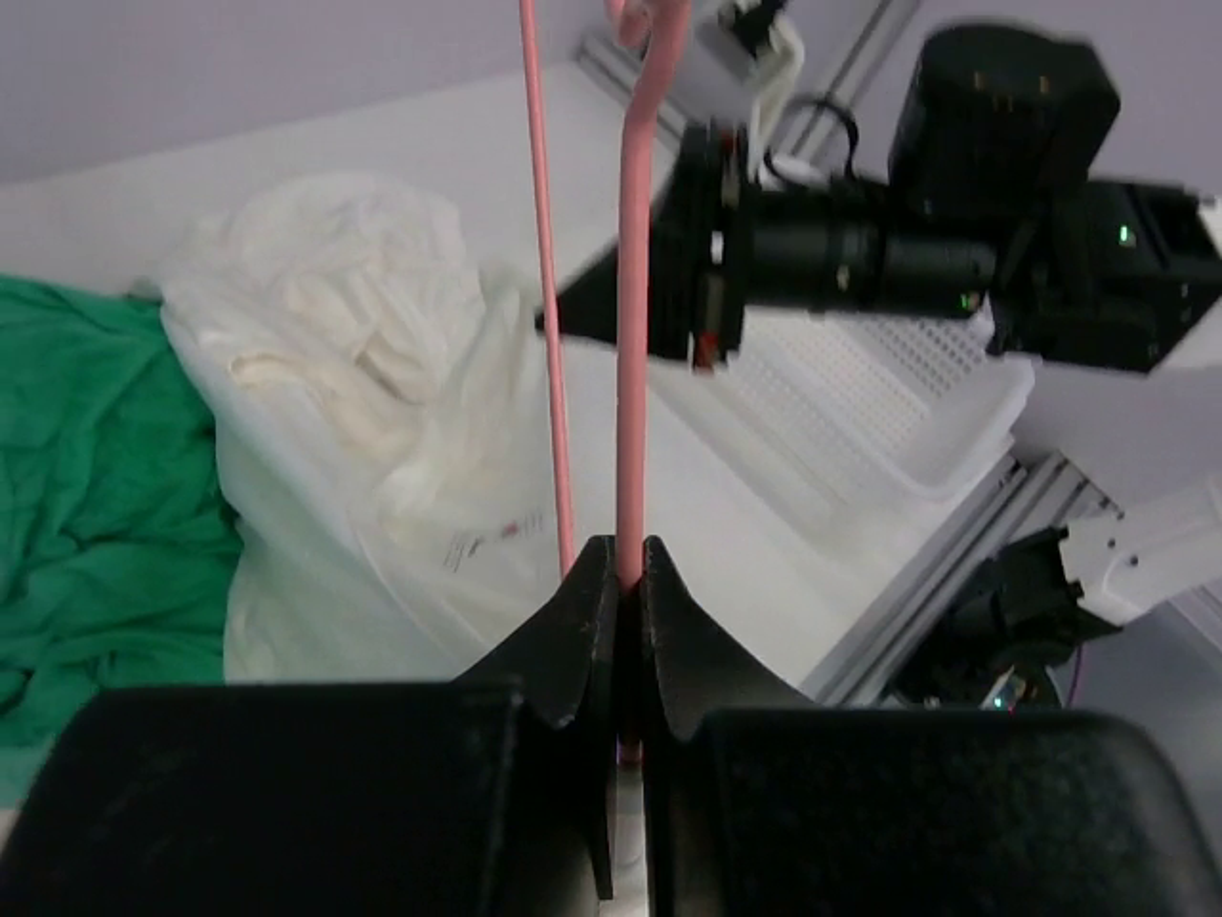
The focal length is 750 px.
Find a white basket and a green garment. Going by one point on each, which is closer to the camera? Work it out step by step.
White basket: at (833, 411), depth ≈ 61.5 cm
Green garment: at (121, 545), depth ≈ 43.4 cm
Compare the depths: 43.4 < 61.5
Closer to the camera: green garment
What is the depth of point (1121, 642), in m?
0.73
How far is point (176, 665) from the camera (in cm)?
43.1
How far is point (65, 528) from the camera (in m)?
0.43
